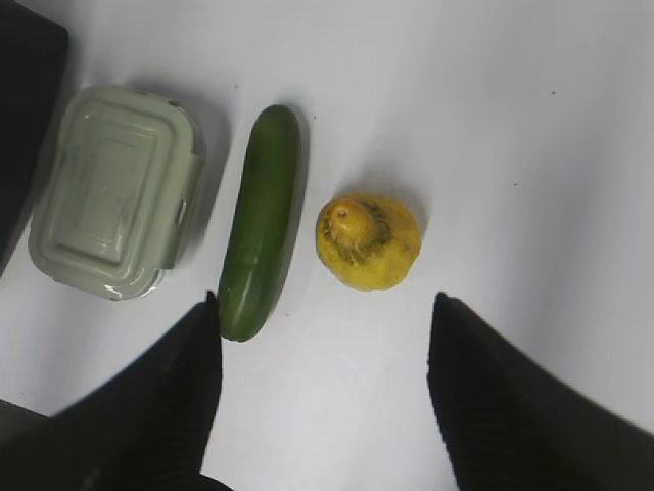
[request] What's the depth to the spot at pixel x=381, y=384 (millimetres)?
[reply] 380 mm.
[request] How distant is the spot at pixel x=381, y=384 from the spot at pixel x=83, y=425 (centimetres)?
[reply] 33.1 cm.
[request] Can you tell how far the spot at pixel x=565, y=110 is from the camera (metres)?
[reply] 0.369 m.
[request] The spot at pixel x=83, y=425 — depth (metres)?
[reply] 0.070 m.
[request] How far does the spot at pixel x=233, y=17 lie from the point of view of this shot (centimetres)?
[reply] 41.6 cm.
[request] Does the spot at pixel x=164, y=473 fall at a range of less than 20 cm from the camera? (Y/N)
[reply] Y.
